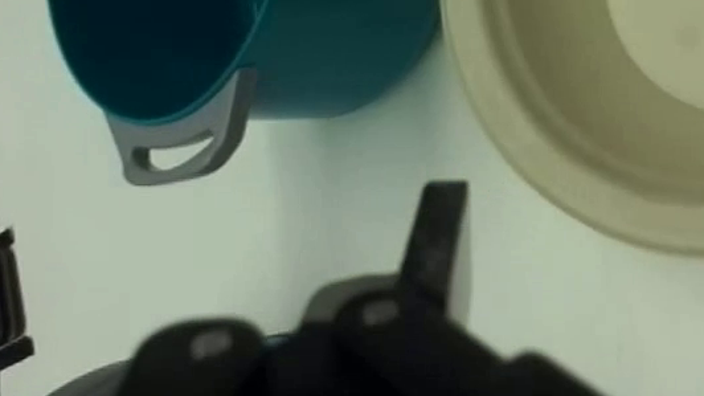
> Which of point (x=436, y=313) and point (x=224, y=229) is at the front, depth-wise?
point (x=436, y=313)
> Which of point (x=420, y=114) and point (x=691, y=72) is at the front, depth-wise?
point (x=691, y=72)
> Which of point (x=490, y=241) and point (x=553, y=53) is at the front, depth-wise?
point (x=553, y=53)
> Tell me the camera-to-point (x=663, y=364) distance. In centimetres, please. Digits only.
27
